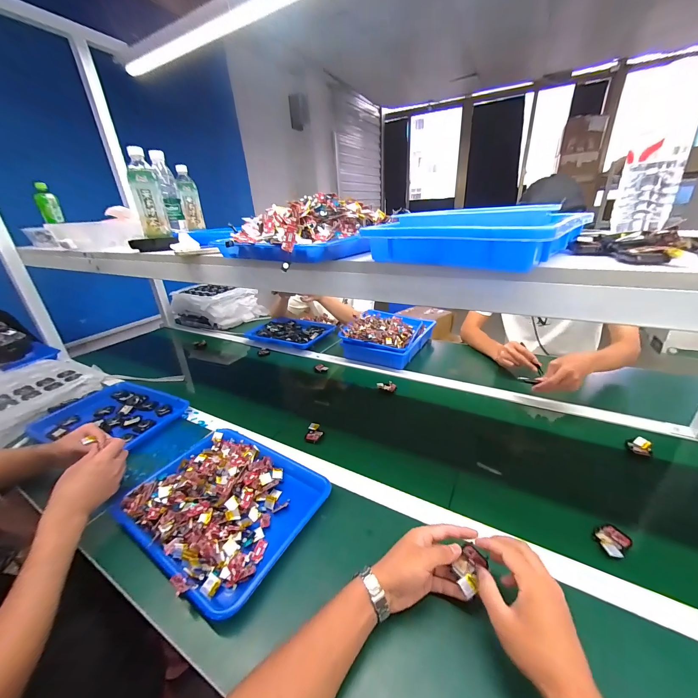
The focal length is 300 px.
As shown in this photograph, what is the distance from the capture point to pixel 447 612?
1.257ft

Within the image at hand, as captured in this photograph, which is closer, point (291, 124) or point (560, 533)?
point (560, 533)

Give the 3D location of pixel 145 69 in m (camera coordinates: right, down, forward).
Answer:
(-0.792, -1.087, 1.169)

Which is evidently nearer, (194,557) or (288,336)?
(194,557)

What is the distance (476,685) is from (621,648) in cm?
21.0

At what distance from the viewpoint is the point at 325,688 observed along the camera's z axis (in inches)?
12.38

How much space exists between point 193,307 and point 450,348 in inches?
42.95

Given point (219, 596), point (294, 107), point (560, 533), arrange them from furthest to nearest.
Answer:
1. point (294, 107)
2. point (560, 533)
3. point (219, 596)

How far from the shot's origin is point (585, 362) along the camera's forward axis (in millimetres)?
712

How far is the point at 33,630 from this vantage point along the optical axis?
1.289 feet

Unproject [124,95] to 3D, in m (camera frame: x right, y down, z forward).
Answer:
(-0.828, -0.937, 1.111)

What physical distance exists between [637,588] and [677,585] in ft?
0.463

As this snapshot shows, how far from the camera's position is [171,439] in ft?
2.372

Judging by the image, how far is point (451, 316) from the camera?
2.556 metres

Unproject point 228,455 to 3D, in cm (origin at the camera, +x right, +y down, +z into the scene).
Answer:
(-25.2, 22.2, 62.9)

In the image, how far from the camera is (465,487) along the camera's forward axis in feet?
1.802

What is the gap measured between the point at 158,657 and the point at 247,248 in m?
0.795

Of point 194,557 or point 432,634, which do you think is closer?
point 432,634

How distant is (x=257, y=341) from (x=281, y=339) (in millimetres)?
124

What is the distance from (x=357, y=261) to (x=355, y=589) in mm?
419

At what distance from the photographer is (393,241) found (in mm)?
367

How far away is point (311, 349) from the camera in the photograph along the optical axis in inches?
43.82

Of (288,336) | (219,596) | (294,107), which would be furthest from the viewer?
(294,107)
